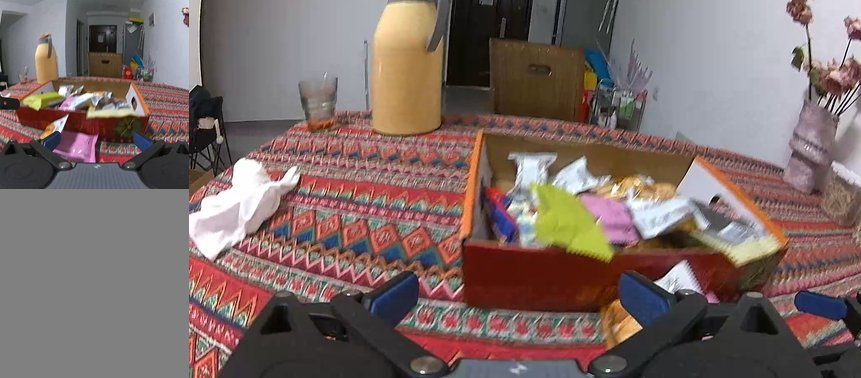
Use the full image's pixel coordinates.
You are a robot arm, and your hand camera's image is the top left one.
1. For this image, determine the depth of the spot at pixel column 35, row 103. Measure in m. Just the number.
0.22
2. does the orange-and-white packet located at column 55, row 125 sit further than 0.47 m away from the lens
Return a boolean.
false
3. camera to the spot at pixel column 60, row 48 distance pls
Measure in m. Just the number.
2.62
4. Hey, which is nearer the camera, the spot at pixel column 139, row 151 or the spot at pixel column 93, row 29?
spot at pixel column 139, row 151
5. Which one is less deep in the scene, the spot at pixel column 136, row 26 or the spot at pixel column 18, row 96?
spot at pixel column 18, row 96
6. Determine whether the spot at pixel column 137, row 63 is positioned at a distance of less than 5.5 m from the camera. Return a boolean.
true
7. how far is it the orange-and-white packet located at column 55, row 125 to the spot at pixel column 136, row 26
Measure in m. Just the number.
3.19
